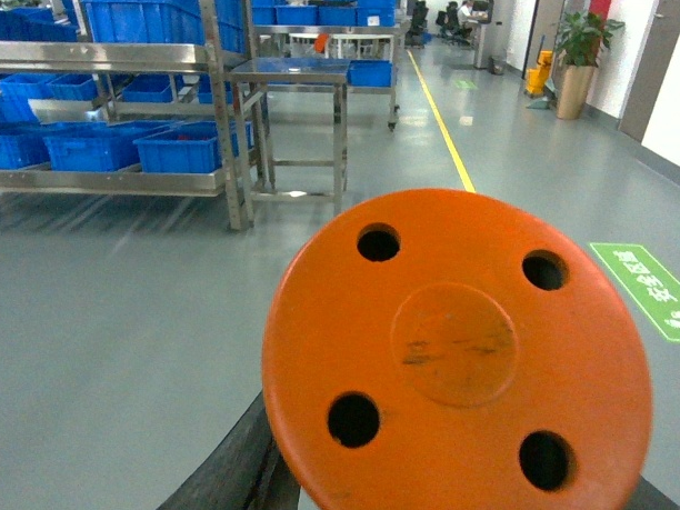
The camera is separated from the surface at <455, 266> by 8.6 cm.
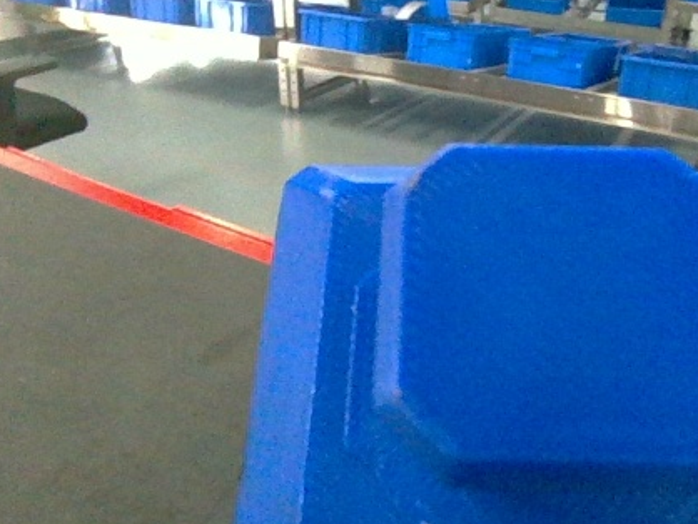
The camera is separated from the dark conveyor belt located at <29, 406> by 42.1 cm.
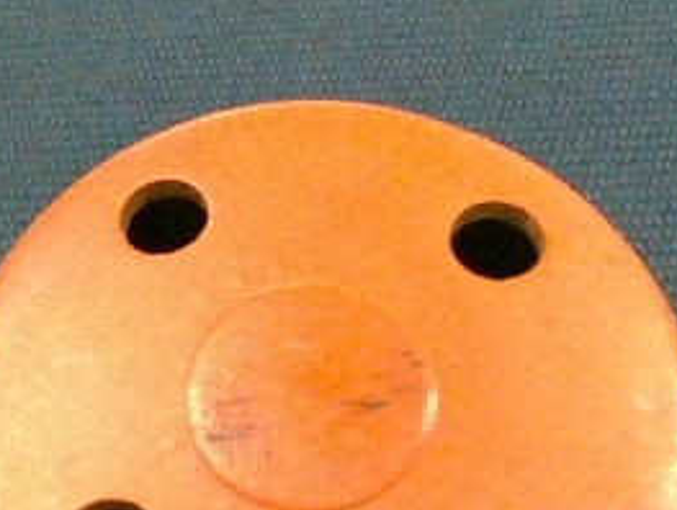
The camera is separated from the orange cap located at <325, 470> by 6.7 cm.
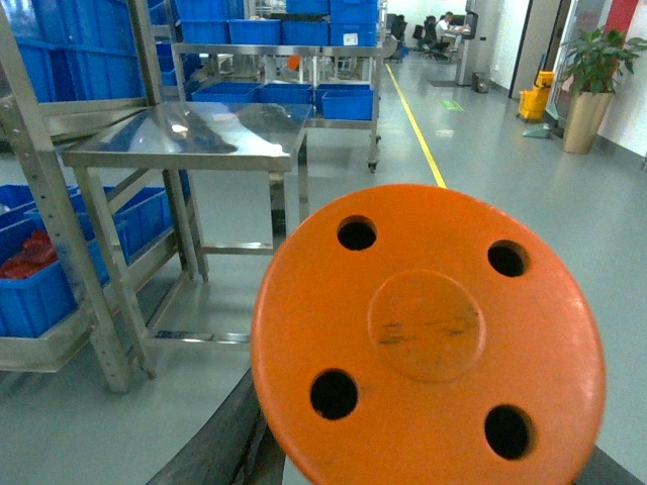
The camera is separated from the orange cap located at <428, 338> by 7.7 cm.
